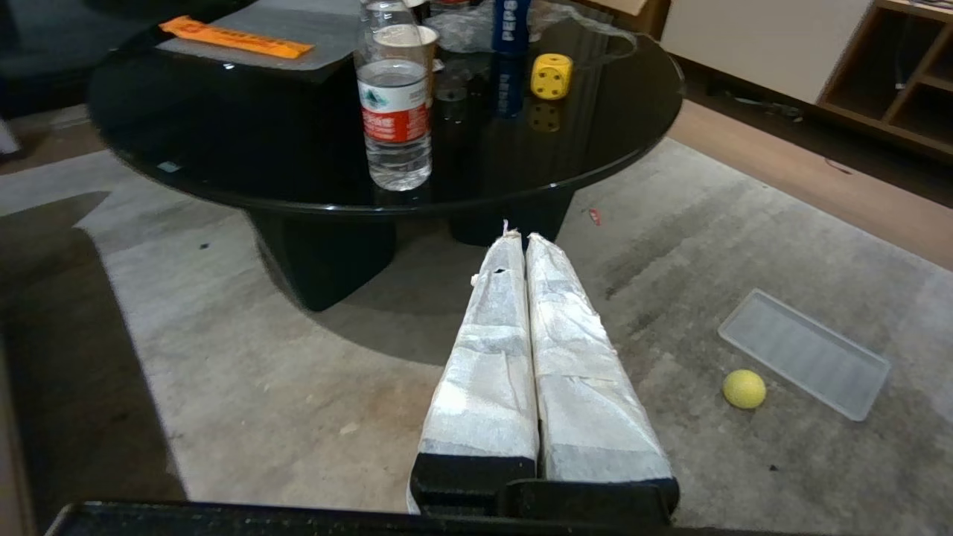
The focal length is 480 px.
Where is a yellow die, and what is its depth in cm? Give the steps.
Pixel: (554, 64)
Opposite edges: (548, 99), (553, 53)
Size in pixels = sqrt((553 - 548)**2 + (99 - 53)**2) = 46 px
Real size ~ 6.4 cm
Distance from the camera = focal length * real size / size in pixels = 480 * 6.4 / 46 = 66.8 cm
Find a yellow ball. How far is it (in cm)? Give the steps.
Pixel: (742, 388)
Opposite edges: (744, 370), (744, 409)
Size in pixels = 409 - 370 = 39 px
Real size ~ 6.4 cm
Distance from the camera = focal length * real size / size in pixels = 480 * 6.4 / 39 = 78.8 cm
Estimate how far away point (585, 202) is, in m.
1.239
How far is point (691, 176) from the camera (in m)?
1.353
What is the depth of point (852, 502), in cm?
72.3
